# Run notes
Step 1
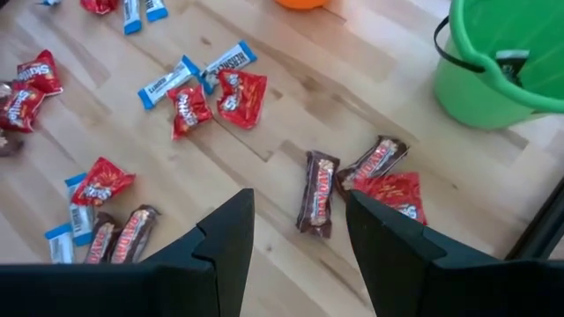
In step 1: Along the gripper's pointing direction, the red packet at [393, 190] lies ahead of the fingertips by 20.6 cm.
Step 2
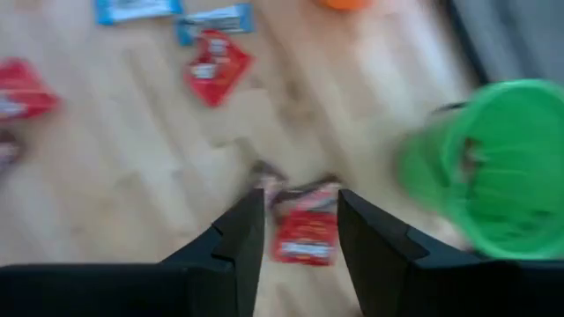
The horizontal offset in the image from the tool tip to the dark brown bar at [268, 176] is 2.5 cm left.
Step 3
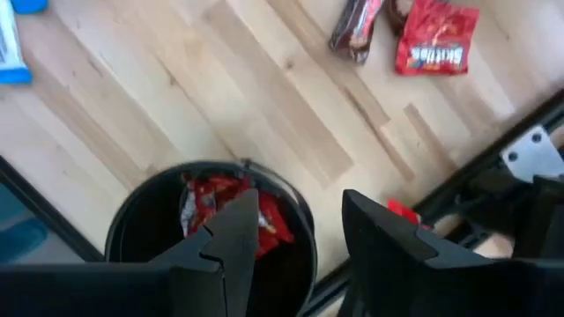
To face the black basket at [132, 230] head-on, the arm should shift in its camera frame down.
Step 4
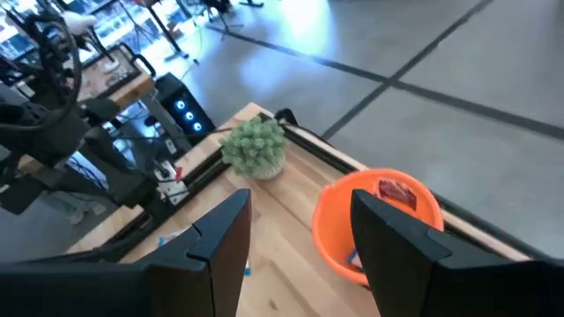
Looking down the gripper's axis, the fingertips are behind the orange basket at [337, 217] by 29.1 cm.
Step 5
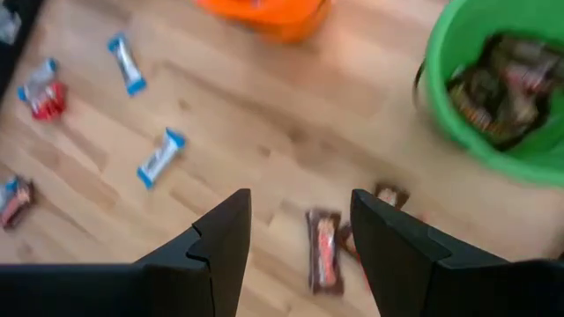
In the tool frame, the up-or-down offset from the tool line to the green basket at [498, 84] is 2.5 cm up.
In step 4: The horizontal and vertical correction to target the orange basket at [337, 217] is 7.7 cm right and 19.0 cm down.
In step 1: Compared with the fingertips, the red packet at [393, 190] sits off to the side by 12.1 cm right.
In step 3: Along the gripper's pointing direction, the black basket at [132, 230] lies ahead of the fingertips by 8.1 cm.
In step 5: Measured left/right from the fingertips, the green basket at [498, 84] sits 20.0 cm right.
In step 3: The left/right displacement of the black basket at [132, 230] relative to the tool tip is 11.9 cm left.
